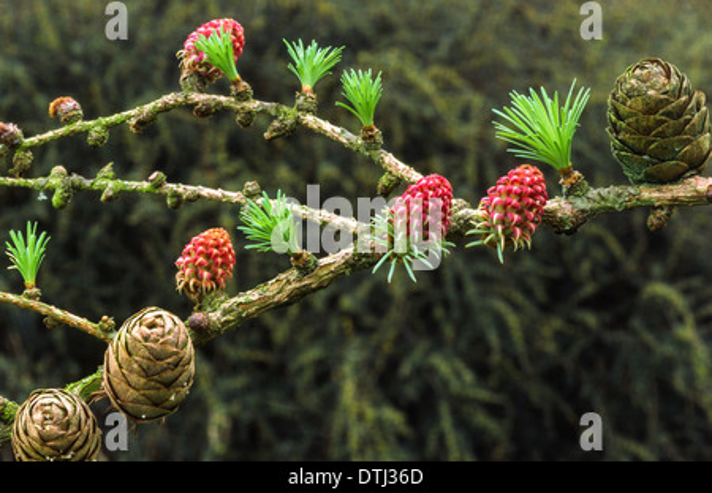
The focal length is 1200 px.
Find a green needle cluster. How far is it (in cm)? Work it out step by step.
Position in the image: (541, 125)
Edge pixels: (497, 136), (579, 116)
Span in pixels = √((579 − 497)² + (136 − 116)²) = 84 px
Actual span ≈ 2.4 cm
Depth = focal length × actual span ÷ span in pixels = 1200 × 2.4 ÷ 84 = 34.3 cm
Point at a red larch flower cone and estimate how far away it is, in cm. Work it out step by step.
Position in the image: (511, 209)
Edge pixels: (491, 245), (537, 168)
Span in pixels = √((537 − 491)² + (245 − 168)²) = 90 px
Actual span ≈ 2.4 cm
Depth = focal length × actual span ÷ span in pixels = 1200 × 2.4 ÷ 90 = 32.0 cm
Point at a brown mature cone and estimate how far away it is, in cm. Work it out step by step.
Position in the image: (149, 365)
Edge pixels: (138, 421), (160, 308)
Span in pixels = √((160 − 138)² + (421 − 308)²) = 115 px
Actual span ≈ 2.9 cm
Depth = focal length × actual span ÷ span in pixels = 1200 × 2.9 ÷ 115 = 30.3 cm
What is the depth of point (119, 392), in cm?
30.7
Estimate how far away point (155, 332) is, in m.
0.305
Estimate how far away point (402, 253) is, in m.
0.314
